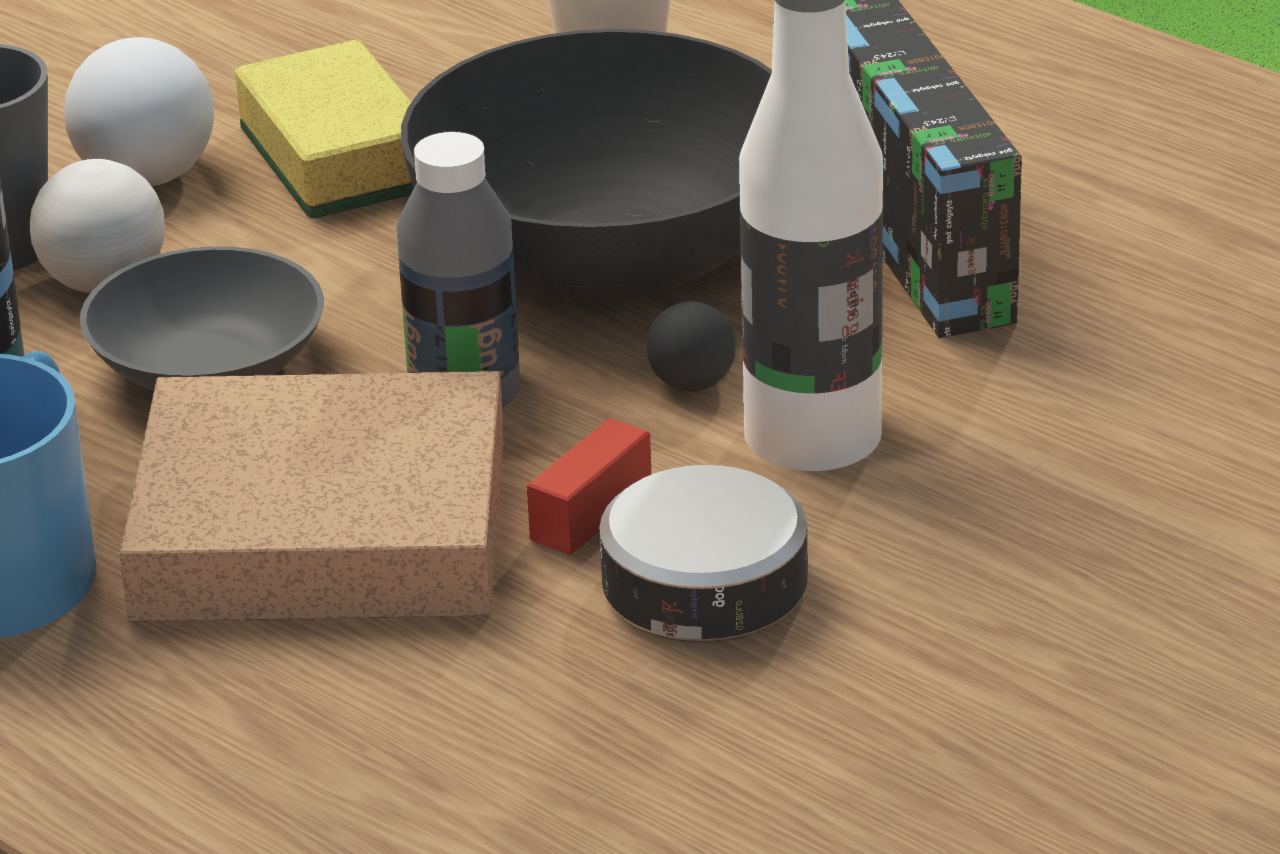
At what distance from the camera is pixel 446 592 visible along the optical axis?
1.601 m

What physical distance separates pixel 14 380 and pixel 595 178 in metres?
0.363

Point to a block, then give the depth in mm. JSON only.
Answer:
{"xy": [586, 485], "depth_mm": 1634}

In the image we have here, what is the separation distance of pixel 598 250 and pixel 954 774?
13.39 inches

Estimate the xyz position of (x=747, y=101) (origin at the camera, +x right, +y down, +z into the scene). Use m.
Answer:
(0.051, -0.155, 1.861)

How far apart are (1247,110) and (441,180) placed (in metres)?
0.471

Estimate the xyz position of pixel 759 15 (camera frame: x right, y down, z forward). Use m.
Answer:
(0.062, -0.214, 2.041)

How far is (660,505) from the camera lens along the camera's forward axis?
160.9cm

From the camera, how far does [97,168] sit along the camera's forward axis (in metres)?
1.801

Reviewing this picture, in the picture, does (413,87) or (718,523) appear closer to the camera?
(718,523)

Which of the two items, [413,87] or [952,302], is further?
[413,87]

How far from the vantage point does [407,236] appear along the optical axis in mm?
1693

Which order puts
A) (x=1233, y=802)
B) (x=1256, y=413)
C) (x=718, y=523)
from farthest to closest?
(x=1256, y=413), (x=718, y=523), (x=1233, y=802)

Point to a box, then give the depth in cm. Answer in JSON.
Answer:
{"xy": [316, 497], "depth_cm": 162.0}

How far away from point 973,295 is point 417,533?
312 millimetres

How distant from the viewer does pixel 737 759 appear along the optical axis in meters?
1.525

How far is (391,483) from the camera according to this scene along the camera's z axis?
1627 mm

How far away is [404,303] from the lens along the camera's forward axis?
67.60 inches

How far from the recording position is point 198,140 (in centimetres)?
188.5
